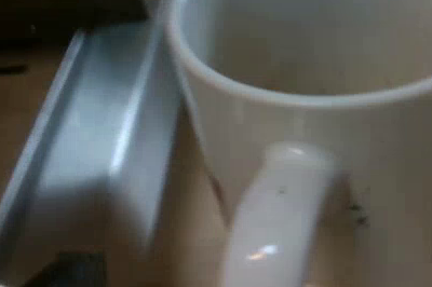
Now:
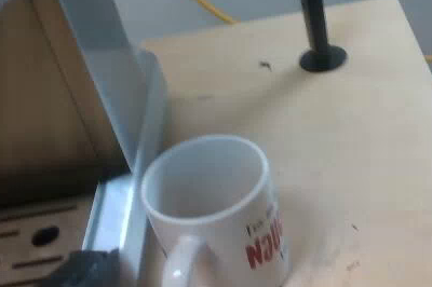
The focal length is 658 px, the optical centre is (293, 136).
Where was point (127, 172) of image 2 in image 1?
[142, 17]
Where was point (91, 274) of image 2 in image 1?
on the gripper
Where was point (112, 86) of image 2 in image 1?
out of view
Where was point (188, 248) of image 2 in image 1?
[301, 182]
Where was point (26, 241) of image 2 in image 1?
out of view
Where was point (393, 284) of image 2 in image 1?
out of view
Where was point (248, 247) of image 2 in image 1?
out of view
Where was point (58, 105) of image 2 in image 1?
out of view
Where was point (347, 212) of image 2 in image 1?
out of view
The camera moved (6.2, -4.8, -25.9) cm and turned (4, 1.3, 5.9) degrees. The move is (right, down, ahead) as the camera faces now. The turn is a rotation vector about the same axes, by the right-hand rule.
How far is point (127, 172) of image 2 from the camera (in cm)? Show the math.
Same point in image 1: (142, 17)
Lens distortion: small
With the camera's turn undone = (142, 17) rotated by (-4, -1.3, -5.9) degrees = (119, 80)
Parallax in y = 80 - 172 = -92 px
Pixels from centre = 80 - 136 = -56 px
Depth = (focal length * move down - pixels from centre * move ahead) / parallax = (658 * (-4.8) - (-56) * (-25.9)) / (-92) = (-3158.4 - 1450.4) / (-92) = -4608.8 / (-92) = 50.1 cm
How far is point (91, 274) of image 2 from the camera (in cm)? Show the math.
Same point in image 1: it moves with the camera, so can't triangulate
Estimated depth ≈ 9.9 cm
